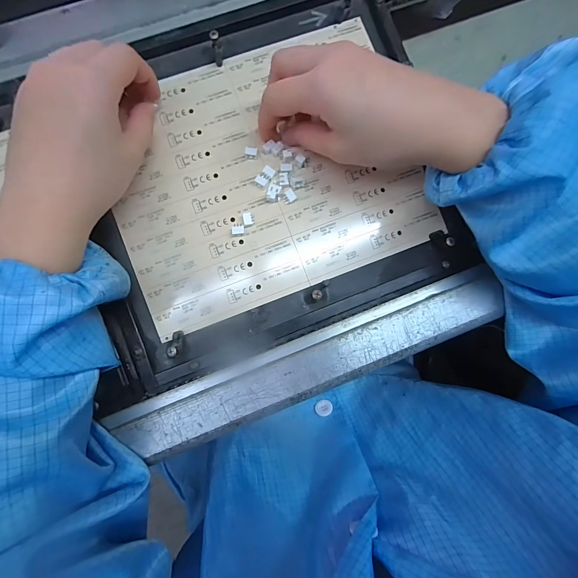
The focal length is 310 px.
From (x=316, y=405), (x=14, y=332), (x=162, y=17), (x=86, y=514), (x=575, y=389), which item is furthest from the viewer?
(x=316, y=405)

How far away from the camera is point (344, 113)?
19.5 cm

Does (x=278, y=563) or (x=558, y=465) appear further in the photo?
(x=278, y=563)

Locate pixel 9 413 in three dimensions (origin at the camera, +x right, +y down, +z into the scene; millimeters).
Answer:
(-155, 69, 170)

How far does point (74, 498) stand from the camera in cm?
19.5

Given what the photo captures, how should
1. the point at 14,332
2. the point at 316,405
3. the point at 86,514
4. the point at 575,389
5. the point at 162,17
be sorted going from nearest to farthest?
the point at 14,332 → the point at 86,514 → the point at 575,389 → the point at 162,17 → the point at 316,405

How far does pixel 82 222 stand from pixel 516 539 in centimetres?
33.9

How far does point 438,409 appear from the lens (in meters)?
0.270

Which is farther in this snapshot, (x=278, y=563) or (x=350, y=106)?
(x=278, y=563)

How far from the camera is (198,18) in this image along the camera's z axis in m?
0.259

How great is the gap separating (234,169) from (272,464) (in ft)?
0.898

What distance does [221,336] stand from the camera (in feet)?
0.830

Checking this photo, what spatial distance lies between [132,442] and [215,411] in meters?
0.065

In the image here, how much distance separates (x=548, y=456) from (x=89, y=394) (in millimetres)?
293

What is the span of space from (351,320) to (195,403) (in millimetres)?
140

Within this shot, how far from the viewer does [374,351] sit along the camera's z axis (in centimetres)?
24.9

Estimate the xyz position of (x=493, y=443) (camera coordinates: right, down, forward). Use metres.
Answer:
(0.148, 0.112, 0.221)

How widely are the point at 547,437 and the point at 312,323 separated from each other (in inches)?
6.79

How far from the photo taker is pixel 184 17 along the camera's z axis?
10.19 inches

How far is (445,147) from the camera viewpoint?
190 mm

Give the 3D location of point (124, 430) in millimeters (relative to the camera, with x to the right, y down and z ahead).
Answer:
(-125, 107, 232)

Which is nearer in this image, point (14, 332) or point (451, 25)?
point (14, 332)

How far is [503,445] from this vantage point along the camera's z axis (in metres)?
0.216
